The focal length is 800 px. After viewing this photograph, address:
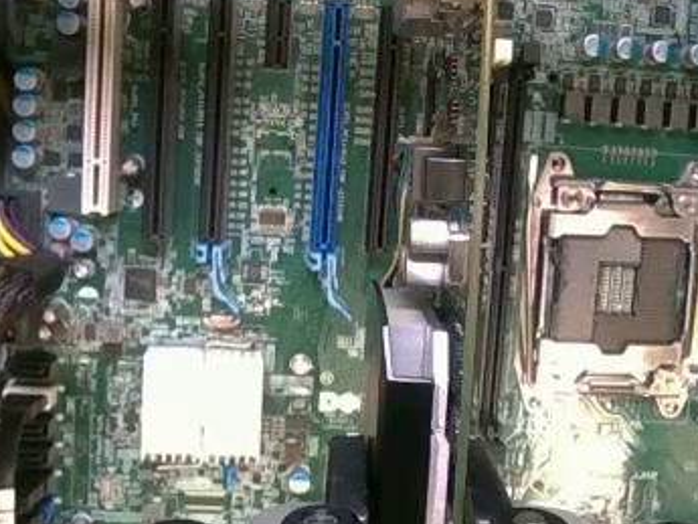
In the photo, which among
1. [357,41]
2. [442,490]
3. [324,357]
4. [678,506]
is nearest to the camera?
[442,490]

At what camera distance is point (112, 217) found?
11.51 inches

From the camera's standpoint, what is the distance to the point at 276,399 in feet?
1.016

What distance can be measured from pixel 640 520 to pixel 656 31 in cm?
19.5

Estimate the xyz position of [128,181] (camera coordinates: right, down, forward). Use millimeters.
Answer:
(-80, -30, 290)

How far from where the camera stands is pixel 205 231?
11.48 inches

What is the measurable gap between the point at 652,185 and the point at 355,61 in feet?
0.403

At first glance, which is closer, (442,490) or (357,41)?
(442,490)

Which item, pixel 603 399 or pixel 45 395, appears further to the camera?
pixel 603 399

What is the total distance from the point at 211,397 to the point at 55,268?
0.277 ft

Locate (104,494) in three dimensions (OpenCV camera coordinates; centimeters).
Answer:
(-9.4, 8.9, 31.1)

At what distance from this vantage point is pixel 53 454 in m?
0.303

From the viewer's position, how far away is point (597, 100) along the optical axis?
293 mm

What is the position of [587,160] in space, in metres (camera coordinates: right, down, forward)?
(0.091, -0.039, 0.303)

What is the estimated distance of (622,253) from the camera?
30.7cm

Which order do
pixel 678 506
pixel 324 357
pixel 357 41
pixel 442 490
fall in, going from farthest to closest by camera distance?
pixel 678 506 → pixel 324 357 → pixel 357 41 → pixel 442 490

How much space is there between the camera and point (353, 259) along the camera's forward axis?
0.991 feet

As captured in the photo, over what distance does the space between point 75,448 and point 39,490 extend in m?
0.019

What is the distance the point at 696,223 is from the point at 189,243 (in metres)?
0.195

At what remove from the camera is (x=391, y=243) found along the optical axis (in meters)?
0.299

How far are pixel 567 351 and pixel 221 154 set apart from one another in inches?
5.96

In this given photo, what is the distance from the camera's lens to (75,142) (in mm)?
286
